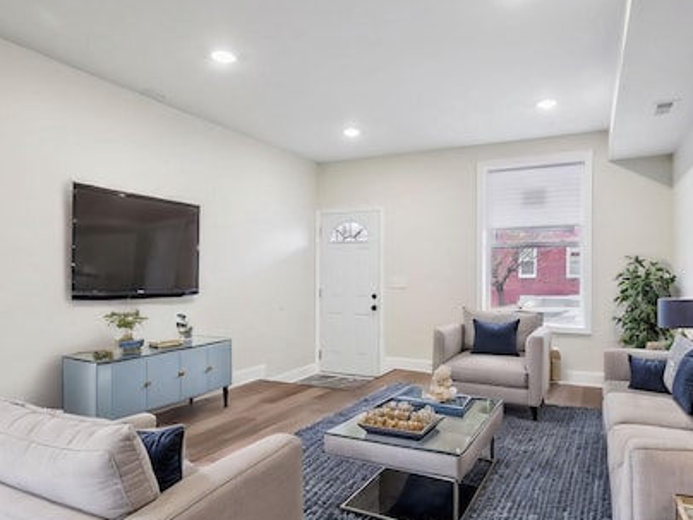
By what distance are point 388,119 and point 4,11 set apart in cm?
313

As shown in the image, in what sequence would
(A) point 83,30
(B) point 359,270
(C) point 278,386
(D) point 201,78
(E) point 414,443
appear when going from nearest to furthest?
(E) point 414,443
(A) point 83,30
(D) point 201,78
(C) point 278,386
(B) point 359,270

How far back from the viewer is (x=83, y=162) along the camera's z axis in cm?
377

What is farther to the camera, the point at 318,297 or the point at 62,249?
the point at 318,297

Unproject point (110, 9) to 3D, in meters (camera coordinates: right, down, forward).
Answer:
(-1.38, -1.46, 2.89)

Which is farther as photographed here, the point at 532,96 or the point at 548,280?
the point at 548,280

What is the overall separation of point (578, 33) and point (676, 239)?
8.94ft

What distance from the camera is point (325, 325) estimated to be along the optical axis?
6.51 meters

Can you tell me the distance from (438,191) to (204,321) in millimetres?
3140

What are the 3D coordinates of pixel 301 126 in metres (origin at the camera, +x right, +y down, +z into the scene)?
(-0.47, -1.37, 5.10)

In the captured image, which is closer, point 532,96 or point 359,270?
point 532,96

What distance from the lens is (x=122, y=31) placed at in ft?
10.3

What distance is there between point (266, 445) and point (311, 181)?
522 cm

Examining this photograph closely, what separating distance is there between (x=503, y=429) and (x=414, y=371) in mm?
2279

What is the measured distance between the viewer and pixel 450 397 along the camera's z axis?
322 centimetres

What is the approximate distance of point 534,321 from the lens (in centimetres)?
471

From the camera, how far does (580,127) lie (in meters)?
5.17

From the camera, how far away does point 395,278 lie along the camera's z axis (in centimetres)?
623

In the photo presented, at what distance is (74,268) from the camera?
3640mm

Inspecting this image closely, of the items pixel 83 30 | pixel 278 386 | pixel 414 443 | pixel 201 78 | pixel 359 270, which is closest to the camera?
pixel 414 443

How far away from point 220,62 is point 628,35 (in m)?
2.61

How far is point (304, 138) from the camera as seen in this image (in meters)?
5.54

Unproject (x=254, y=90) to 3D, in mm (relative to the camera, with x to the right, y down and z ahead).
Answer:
(-763, -1407, 4110)
